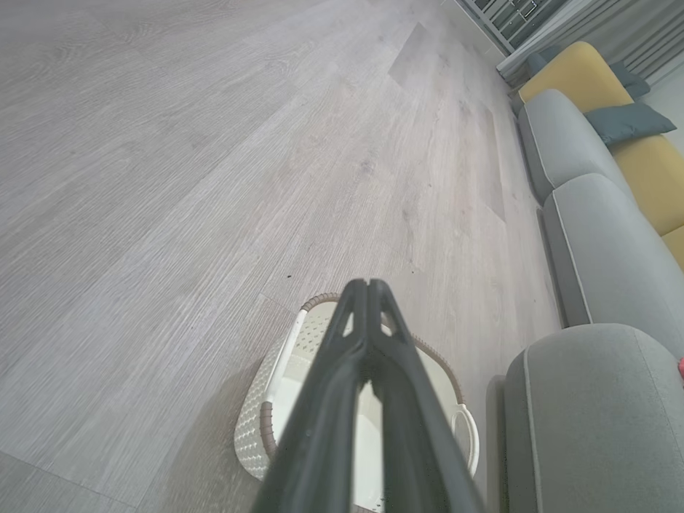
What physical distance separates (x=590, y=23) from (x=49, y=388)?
4.497 meters

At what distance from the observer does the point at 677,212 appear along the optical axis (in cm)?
171.4

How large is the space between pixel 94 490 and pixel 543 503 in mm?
646

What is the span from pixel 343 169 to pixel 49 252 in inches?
25.18

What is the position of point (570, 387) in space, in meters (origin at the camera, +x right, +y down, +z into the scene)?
(0.437, 0.253, 0.641)

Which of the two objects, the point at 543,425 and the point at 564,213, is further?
the point at 564,213

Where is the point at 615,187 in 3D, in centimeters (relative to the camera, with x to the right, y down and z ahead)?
(129.3, -32.9, 153.6)

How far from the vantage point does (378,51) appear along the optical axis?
5.171 feet

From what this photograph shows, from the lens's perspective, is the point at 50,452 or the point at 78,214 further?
the point at 78,214

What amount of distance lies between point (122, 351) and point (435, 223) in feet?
2.848

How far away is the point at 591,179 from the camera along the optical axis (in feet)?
5.256

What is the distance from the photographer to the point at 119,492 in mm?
397

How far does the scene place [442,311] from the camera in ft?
2.890

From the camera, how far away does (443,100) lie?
1796 mm

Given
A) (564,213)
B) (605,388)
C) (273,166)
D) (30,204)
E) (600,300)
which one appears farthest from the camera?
(564,213)

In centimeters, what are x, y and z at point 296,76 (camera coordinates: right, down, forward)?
(-13.4, -52.8, 103.5)

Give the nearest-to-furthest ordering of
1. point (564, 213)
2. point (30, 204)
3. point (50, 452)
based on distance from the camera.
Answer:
1. point (50, 452)
2. point (30, 204)
3. point (564, 213)

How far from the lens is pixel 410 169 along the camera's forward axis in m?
1.170

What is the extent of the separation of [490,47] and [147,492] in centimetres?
423.1

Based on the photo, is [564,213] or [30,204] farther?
[564,213]

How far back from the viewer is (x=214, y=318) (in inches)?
21.77

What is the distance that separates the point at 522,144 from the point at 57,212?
103.39 inches

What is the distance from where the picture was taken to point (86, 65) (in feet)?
2.118
